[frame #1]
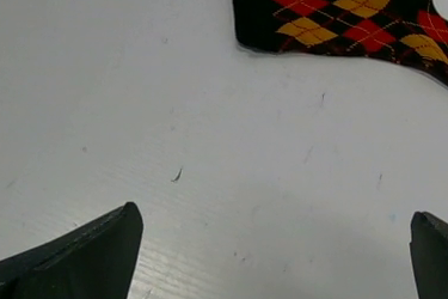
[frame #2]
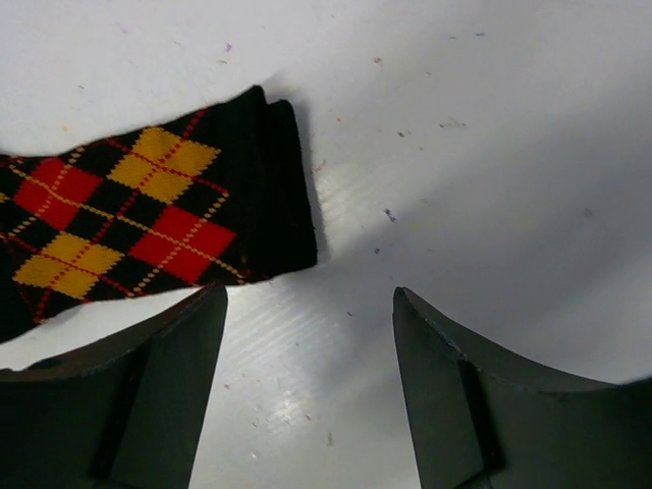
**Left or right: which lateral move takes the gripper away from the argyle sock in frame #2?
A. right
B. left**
A

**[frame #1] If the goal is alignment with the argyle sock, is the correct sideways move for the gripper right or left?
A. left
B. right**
B

